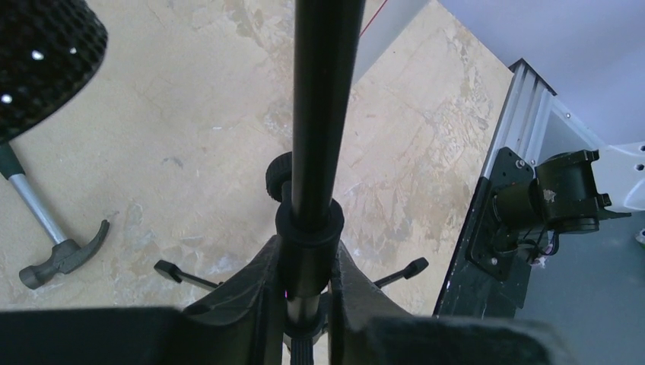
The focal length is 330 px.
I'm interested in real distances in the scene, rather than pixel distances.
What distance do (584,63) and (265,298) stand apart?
686 millimetres

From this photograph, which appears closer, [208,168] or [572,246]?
[208,168]

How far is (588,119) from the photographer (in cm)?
61.2

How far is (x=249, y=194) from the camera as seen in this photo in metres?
0.335

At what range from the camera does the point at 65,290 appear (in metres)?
0.256

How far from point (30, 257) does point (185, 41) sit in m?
0.244

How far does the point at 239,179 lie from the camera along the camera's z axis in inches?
13.17

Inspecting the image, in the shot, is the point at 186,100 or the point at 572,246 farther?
the point at 572,246

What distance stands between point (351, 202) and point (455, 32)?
37.3 cm

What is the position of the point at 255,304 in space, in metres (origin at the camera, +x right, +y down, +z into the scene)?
(-0.016, 0.027, 0.073)

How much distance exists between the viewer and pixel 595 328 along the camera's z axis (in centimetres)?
48.9

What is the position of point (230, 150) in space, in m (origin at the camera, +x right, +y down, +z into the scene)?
(-0.101, -0.036, 0.338)

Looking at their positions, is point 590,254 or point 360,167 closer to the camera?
point 360,167

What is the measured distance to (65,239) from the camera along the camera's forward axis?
0.256 m

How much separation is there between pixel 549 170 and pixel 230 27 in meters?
0.400

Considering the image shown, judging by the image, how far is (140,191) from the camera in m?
0.295

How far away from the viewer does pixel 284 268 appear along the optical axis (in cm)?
10.1

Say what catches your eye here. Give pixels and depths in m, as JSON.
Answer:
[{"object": "hammer", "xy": [54, 251], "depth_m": 0.248}]
